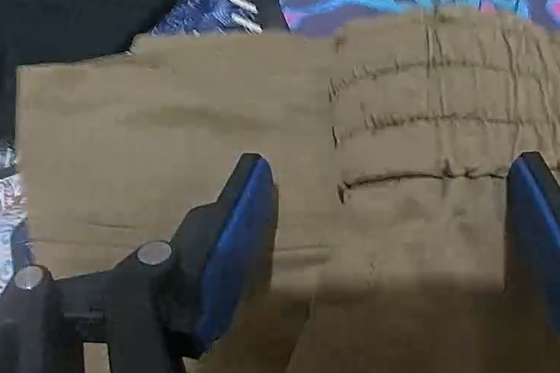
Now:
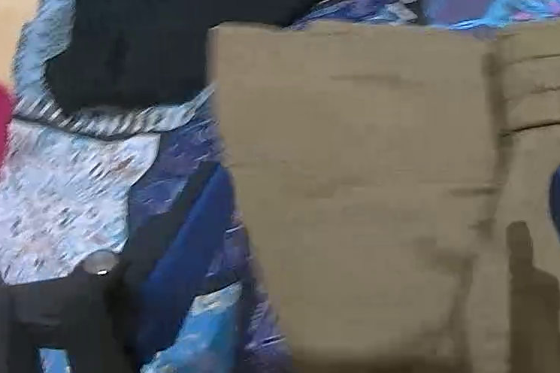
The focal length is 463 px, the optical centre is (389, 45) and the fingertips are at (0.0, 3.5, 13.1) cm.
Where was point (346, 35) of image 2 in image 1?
[161, 57]
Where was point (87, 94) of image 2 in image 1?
out of view
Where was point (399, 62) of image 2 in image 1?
[213, 87]
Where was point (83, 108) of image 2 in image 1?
out of view
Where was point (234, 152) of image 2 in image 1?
[40, 223]
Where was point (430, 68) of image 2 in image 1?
[250, 91]
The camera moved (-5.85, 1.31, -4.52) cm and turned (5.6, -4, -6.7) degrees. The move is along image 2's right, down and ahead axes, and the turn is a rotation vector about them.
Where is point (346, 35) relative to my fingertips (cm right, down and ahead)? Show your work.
In image 1: (161, 57)
Lens distortion: too large to triangulate
Depth by eye ≈ 20.4 cm
Right of the camera = (x - centre x) × depth / focal length = (346 - 389) × 20.4 / 463 = -1.9 cm
Down from the camera = (y - centre y) × depth / focal length = (35 - 45) × 20.4 / 463 = -0.4 cm
From the fingertips = (right, down, depth) - fingertips = (-1.9, -0.4, 20.4) - (0.0, 3.5, 13.1) = (-1.9, -3.9, 7.3) cm
Would closing now pinch that exact spot? no
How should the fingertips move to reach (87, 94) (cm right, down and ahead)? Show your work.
In image 1: out of view, so can't triangulate
Depth by eye ≈ 27.4 cm
Right of the camera ≈ -21.3 cm
Down from the camera ≈ 3.4 cm
From the fingertips = (right, down, depth) - fingertips = (-21.3, 3.4, 27.4) - (0.0, 3.5, 13.1) = (-21.3, -0.1, 14.3) cm
Would closing now pinch that exact spot? no
